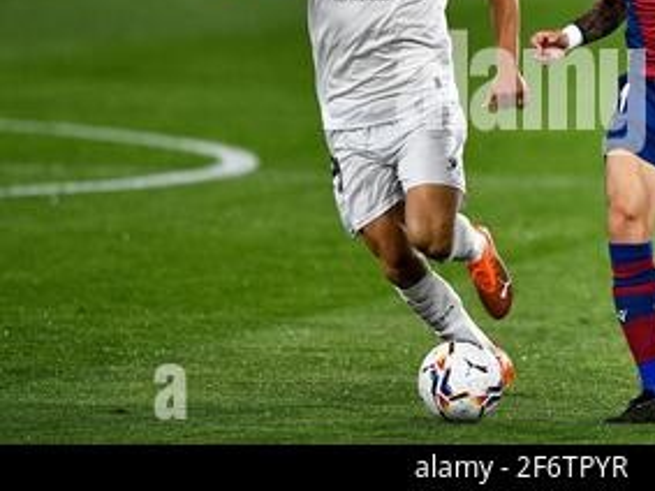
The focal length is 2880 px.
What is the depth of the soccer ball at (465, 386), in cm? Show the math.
Endpoints: (417, 381), (503, 381)
Real size ≈ 29.9 cm
Apparent size = 503 - 417 = 86 px
Depth = focal length * real size / apparent size = 2880 * 29.9 / 86 = 1001.3 cm
